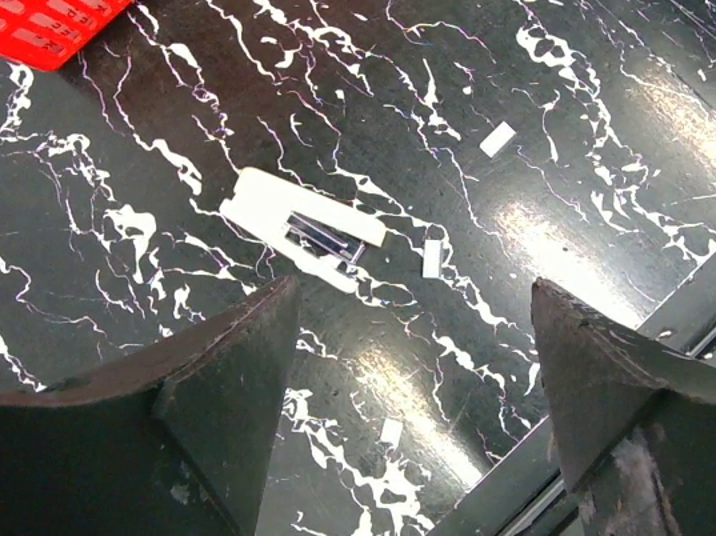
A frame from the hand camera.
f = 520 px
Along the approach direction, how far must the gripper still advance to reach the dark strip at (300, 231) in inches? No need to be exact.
Ignoring sideways offset, the dark strip at (300, 231) is ahead of the fingertips along the approach axis by 5in.
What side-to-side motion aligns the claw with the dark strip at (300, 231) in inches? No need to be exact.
Centering the tool tip on the dark strip at (300, 231) calls for a sideways translation of 3in to the left.
